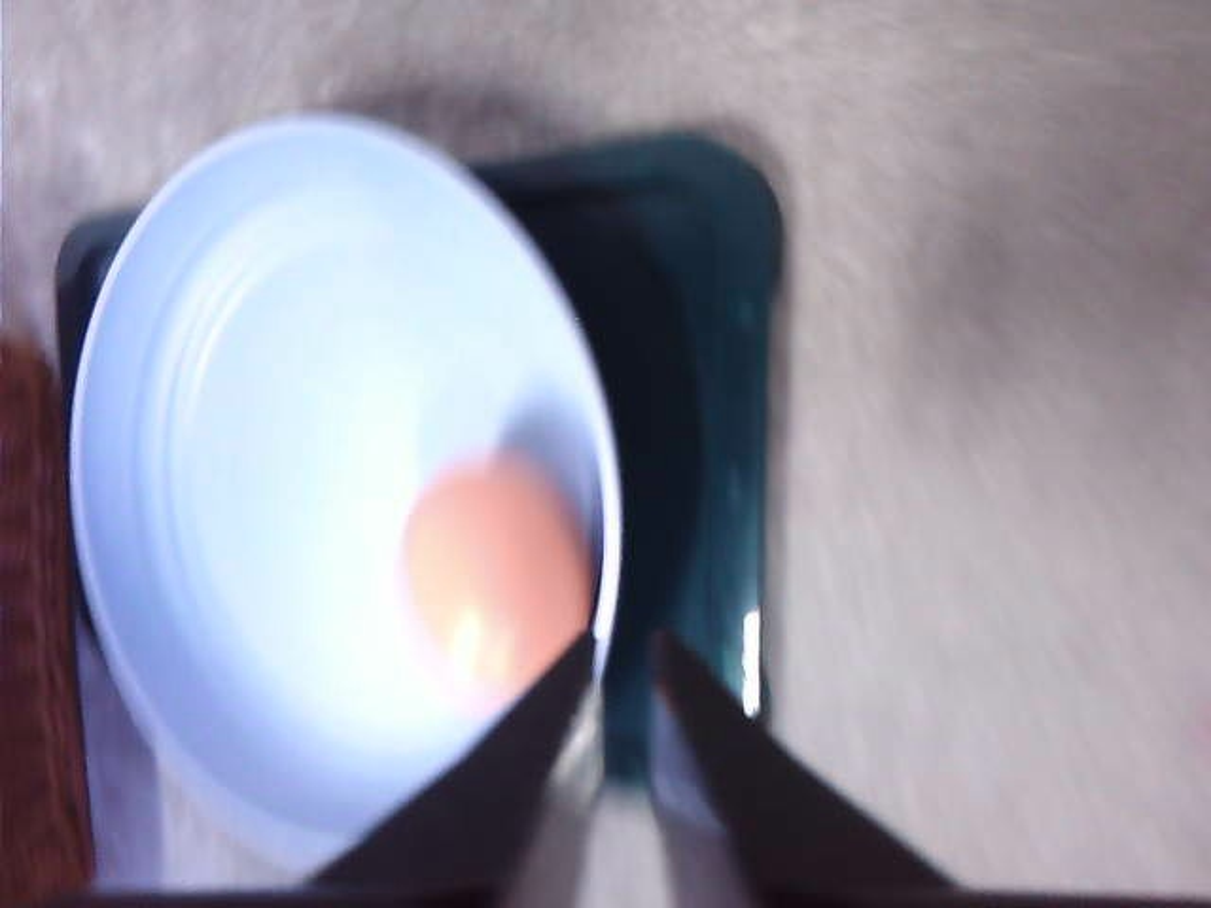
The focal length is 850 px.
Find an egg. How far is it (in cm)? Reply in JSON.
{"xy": [498, 576], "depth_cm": 18.4}
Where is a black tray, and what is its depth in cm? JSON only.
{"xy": [657, 231], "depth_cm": 19.4}
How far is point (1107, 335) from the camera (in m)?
0.16
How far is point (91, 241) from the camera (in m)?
0.29
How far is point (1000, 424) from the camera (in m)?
0.17
